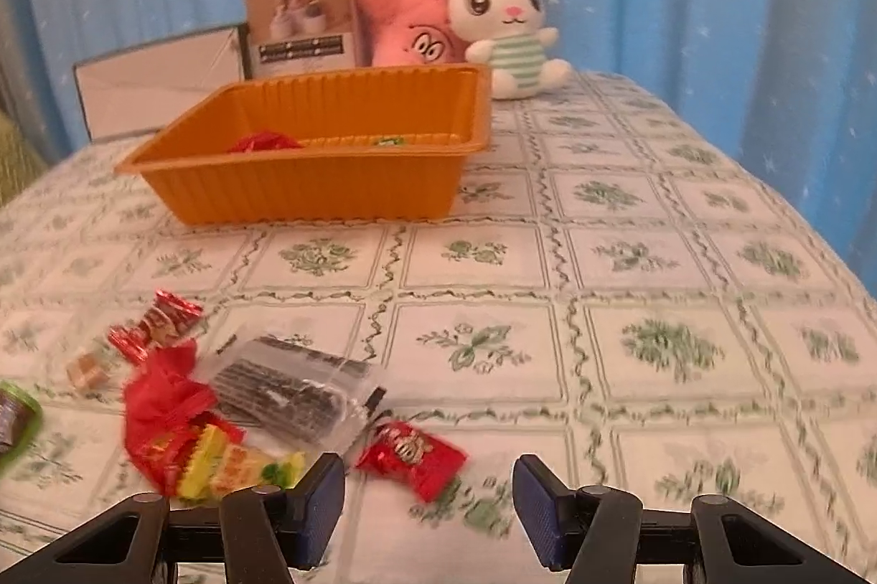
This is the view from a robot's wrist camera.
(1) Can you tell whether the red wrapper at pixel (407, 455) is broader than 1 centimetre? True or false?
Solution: true
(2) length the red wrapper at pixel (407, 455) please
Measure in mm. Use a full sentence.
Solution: The overall length of the red wrapper at pixel (407, 455) works out to 33 millimetres.
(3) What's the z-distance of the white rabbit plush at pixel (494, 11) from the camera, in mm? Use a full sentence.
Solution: The white rabbit plush at pixel (494, 11) has a depth from the camera of 525 millimetres.
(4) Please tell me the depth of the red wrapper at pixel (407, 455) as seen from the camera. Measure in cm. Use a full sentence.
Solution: Looking through the camera, the red wrapper at pixel (407, 455) is about 19.5 centimetres away.
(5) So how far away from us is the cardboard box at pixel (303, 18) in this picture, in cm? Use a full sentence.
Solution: Looking through the camera, the cardboard box at pixel (303, 18) is about 56.0 centimetres away.
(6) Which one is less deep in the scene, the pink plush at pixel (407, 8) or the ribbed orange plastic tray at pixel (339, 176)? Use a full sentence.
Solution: Of the two, the pink plush at pixel (407, 8) and the ribbed orange plastic tray at pixel (339, 176), the one nearest the camera is the ribbed orange plastic tray.
